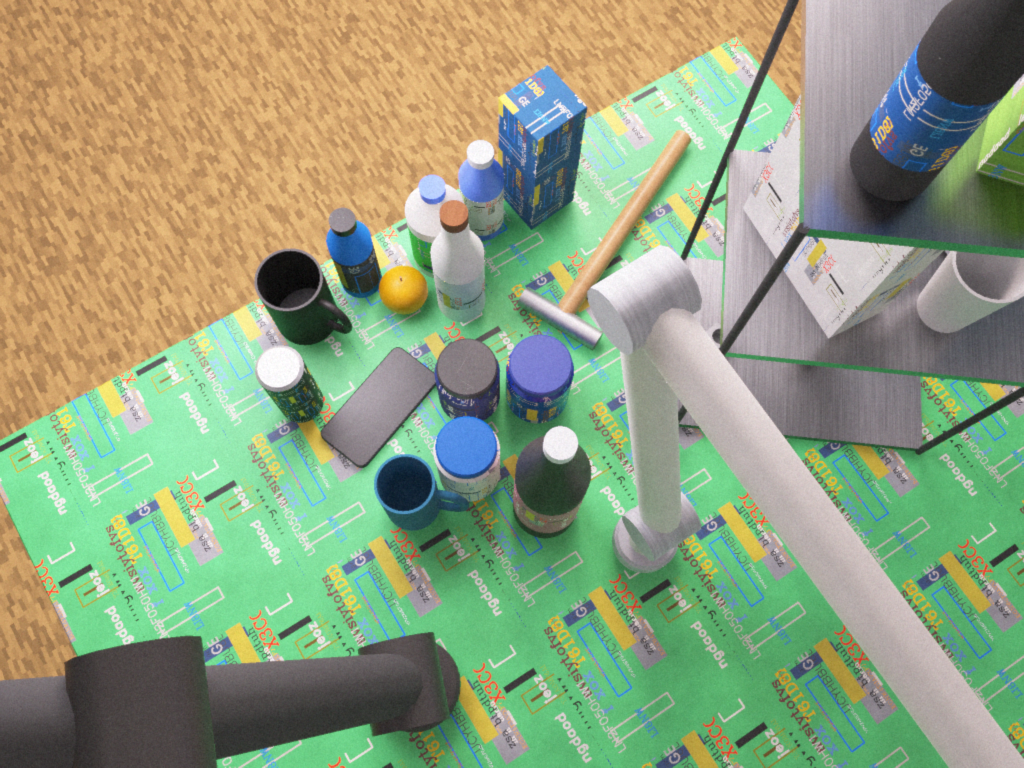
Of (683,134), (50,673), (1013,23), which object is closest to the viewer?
(1013,23)

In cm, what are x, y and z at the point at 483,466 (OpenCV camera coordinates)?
(-3.0, 8.7, 101.3)

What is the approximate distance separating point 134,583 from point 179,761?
641 mm

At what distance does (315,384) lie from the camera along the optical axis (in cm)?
111.3

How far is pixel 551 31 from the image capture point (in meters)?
2.314

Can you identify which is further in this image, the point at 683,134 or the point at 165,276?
the point at 165,276

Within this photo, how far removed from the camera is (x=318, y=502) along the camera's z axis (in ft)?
3.705

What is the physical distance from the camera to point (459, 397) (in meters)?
1.064

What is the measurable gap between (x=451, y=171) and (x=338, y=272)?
1097 mm

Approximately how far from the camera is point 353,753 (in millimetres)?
1045

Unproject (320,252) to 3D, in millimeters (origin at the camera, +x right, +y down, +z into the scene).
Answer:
(-425, -292, 2126)

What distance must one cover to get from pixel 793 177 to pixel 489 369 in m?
0.389

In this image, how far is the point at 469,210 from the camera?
3.832 feet

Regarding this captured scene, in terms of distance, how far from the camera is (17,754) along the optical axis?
518 mm

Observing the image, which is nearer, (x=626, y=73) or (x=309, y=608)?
(x=309, y=608)

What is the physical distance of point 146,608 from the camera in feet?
3.574

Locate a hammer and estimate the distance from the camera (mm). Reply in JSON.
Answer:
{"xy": [604, 253], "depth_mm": 1206}

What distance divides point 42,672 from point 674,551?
137.7 cm
